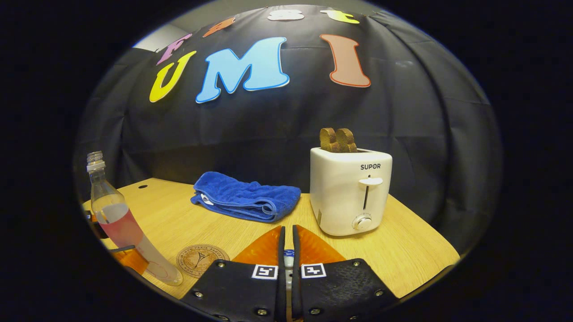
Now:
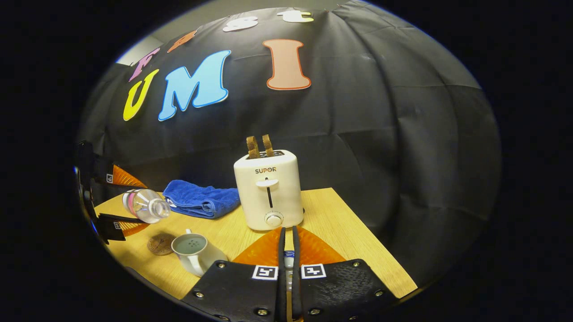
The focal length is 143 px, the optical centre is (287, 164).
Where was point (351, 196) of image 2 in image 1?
[401, 201]
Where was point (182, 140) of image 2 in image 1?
[225, 126]
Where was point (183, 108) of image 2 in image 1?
[231, 90]
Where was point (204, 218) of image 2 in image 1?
[257, 222]
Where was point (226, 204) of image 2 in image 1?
[287, 204]
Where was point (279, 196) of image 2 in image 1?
[374, 196]
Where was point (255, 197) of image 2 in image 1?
[351, 197]
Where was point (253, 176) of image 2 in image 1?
[356, 173]
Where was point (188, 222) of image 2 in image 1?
[235, 226]
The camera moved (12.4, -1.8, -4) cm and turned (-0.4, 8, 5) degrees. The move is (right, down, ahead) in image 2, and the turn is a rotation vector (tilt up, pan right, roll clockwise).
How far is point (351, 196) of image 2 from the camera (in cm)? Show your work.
In image 1: (401, 201)
Lens distortion: too large to triangulate
Depth by eye ≈ 45.4 cm
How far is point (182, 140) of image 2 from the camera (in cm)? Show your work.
In image 1: (225, 126)
Lens distortion: too large to triangulate
Depth by eye ≈ 41.6 cm
